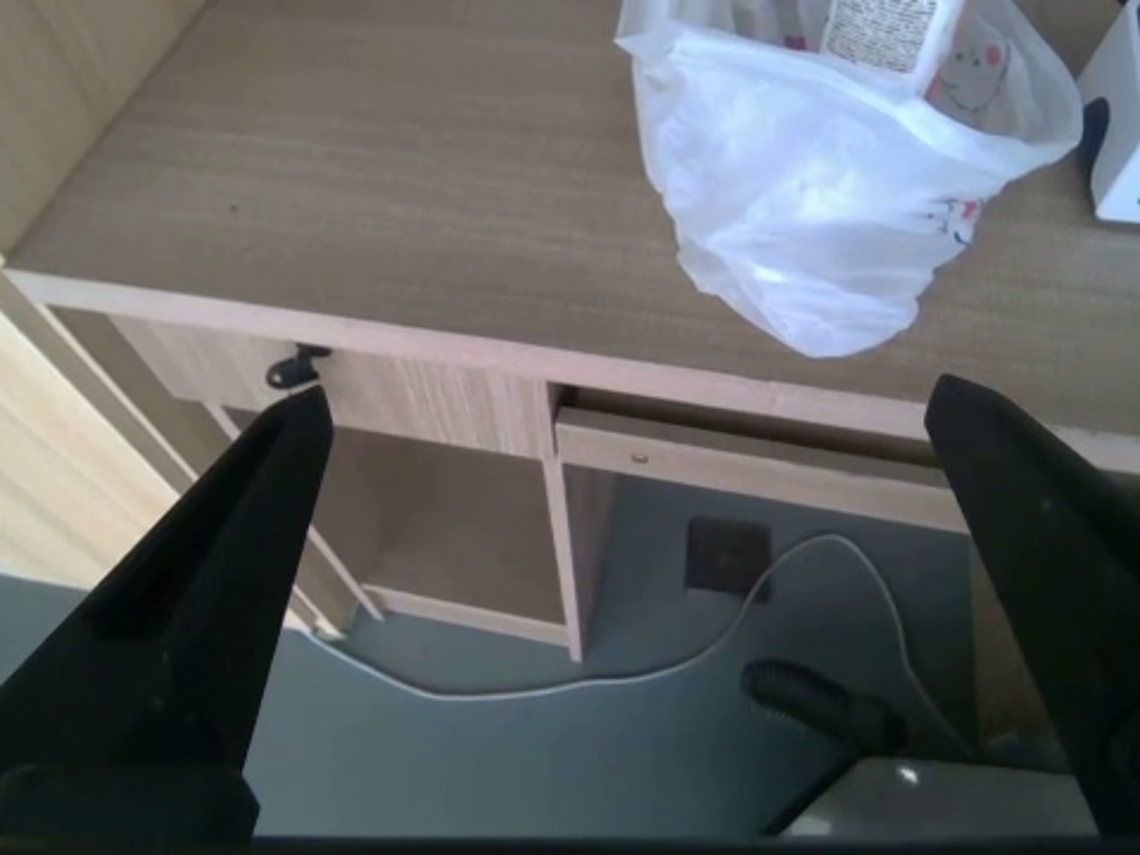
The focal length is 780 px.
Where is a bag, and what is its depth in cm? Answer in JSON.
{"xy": [825, 174], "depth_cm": 33.4}
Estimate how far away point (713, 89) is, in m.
0.35
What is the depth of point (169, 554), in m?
0.09
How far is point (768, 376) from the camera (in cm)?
39.2
